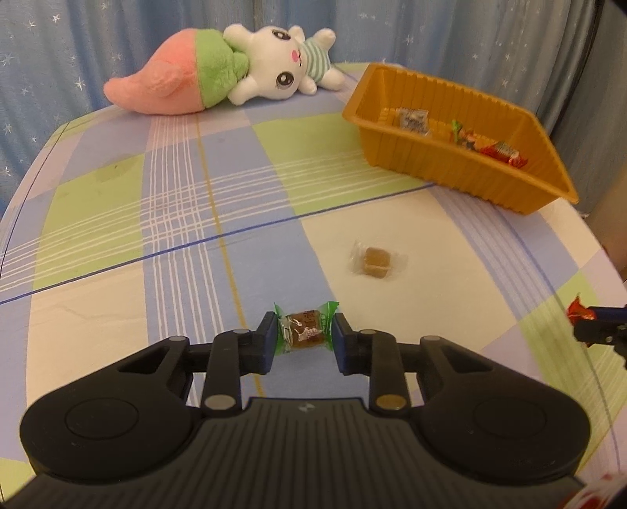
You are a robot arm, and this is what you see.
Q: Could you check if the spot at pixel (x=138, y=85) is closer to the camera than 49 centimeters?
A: Yes.
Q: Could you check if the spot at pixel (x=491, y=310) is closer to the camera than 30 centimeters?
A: Yes.
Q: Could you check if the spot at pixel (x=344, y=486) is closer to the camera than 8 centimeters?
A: Yes.
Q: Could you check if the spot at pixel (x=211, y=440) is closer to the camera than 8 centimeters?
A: Yes.
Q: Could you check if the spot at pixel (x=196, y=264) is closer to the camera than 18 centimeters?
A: No.
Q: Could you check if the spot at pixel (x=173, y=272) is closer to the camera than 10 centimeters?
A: No.
